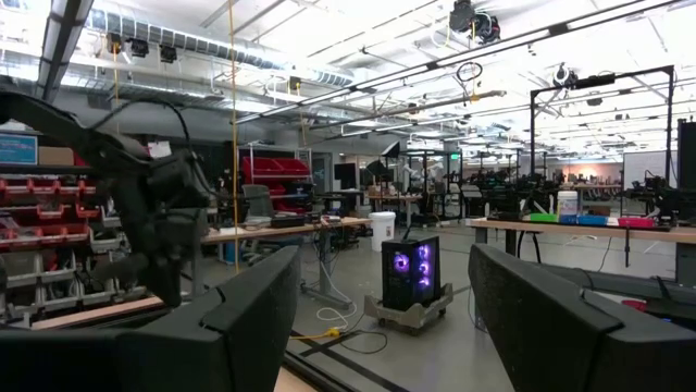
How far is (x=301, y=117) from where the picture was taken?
16.063ft

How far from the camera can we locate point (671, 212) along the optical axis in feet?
5.143

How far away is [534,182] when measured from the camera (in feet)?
7.038

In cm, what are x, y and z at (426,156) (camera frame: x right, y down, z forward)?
(105.8, -56.3, 480.2)

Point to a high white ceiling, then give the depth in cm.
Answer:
[325, 44], 397.2 cm

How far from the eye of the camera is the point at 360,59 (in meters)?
4.343

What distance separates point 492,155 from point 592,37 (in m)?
1.686

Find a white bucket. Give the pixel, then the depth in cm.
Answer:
(383, 230), 399.3 cm

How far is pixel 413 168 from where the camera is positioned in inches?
192.95

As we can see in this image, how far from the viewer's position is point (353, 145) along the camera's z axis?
4.974m

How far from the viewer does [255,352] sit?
0.070 meters

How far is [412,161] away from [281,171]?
1935 millimetres

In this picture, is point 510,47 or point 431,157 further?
point 431,157

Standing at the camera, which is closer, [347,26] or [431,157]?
[347,26]

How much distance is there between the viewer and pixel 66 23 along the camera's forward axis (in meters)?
2.572

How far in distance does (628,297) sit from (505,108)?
3.360m

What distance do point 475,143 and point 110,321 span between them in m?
4.875

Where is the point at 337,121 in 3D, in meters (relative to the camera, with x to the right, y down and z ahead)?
(-0.160, -1.068, 4.949)

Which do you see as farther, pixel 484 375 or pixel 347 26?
pixel 347 26
